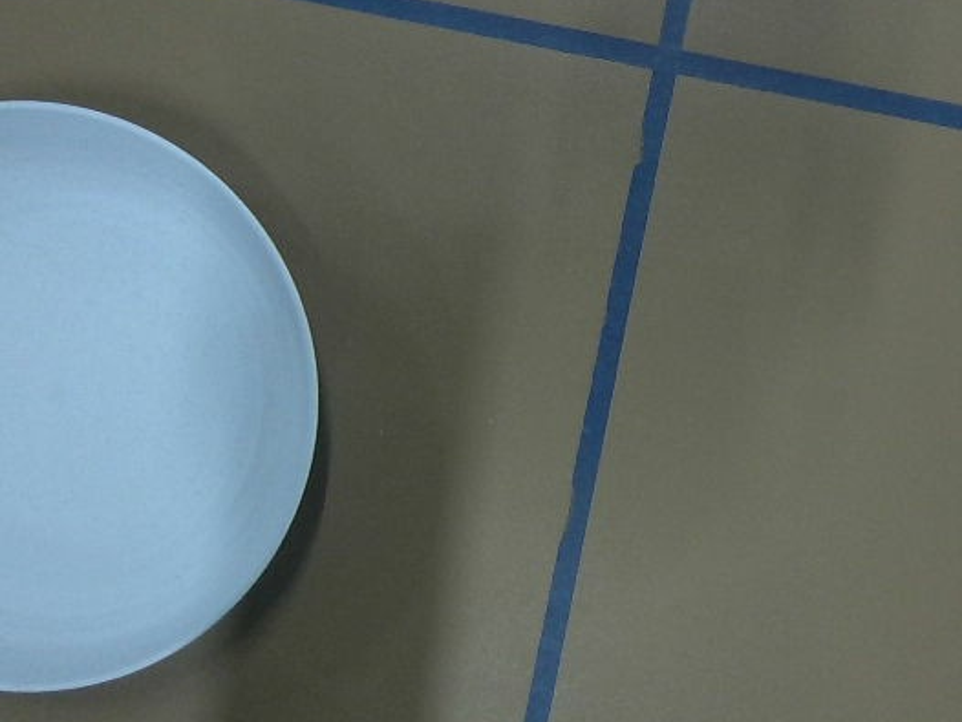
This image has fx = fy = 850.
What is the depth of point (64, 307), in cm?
35.0
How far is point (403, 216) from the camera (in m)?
0.354
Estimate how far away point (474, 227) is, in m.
0.354
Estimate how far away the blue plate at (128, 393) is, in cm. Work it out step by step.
True span ≈ 20.6 cm
Opposite edges: (160, 138), (160, 660)
Span in pixels = 660 - 138 = 522 px
Depth = focal length * true span / span in pixels = 850 * 20.6 / 522 = 33.5 cm
